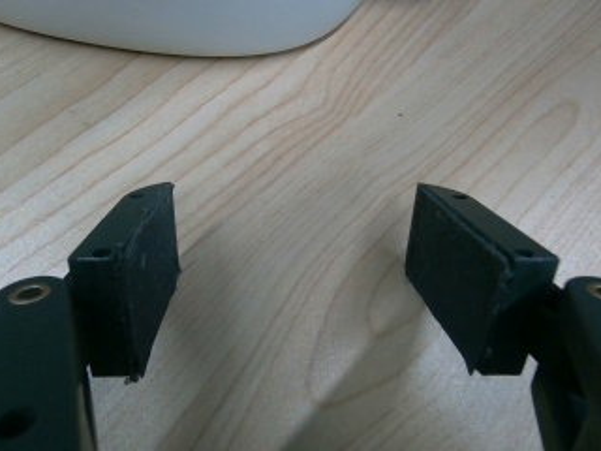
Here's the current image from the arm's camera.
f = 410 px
[request] How much more depth does the spot at pixel (x=188, y=412) have than the spot at pixel (x=51, y=314)? Reply in plain English.
[reply] About 3.1 centimetres.
[request] How much more depth does the spot at pixel (x=468, y=160) have than the spot at pixel (x=352, y=329)? Reply in plain English.
[reply] About 2.6 centimetres.
[request] What depth would a depth sensor at the camera report for the spot at pixel (x=372, y=198)? Reply in plain English.
[reply] It's about 11.9 centimetres away.
[request] How far apart are the spot at pixel (x=200, y=232) and the spot at pixel (x=188, y=412) in real space, point to point? Reply in plain English.
[reply] It's about 4.5 centimetres.
[request] I'm wondering how far the spot at pixel (x=372, y=198) is from the spot at pixel (x=352, y=329). Reply in plain English.
[reply] The distance is about 3.9 centimetres.
